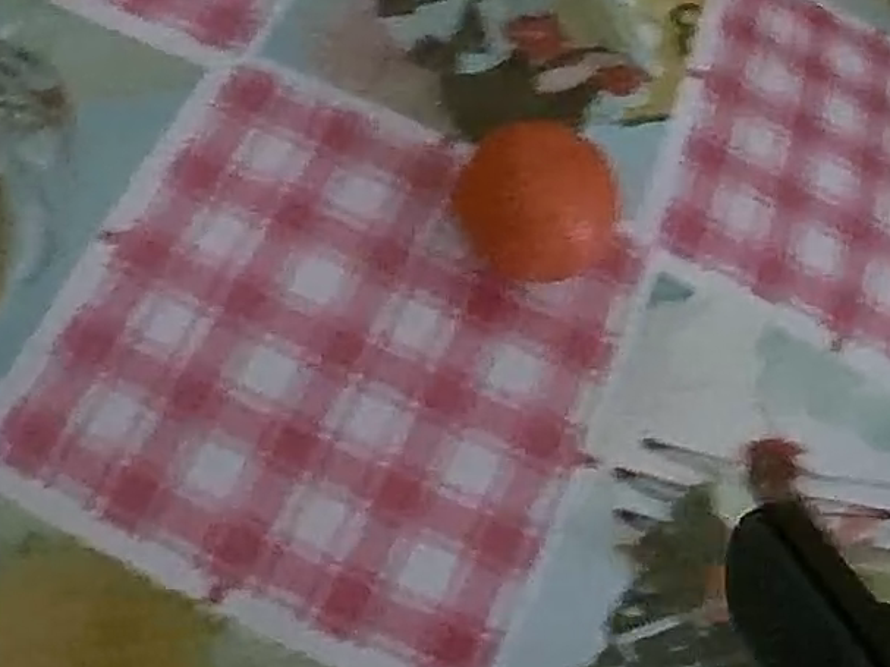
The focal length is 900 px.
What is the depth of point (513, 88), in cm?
24.5
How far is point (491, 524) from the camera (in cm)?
19.3
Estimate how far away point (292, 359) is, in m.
0.206
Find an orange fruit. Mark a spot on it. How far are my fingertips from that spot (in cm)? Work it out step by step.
Where the fingertips would meet: at (343, 471), depth ≈ 13.1 cm
Orange fruit: at (537, 201), depth ≈ 19.7 cm
Ahead = object depth − fingertip depth = 19.7 − 13.1 = 6.6 cm
Right of the fingertips ≈ 4.3 cm
Down from the fingertips ≈ -4.3 cm
Distance = √(ahead² + right² + down²) = √(6.6² + 4.3² + (-4.3)²) = 9.0 cm
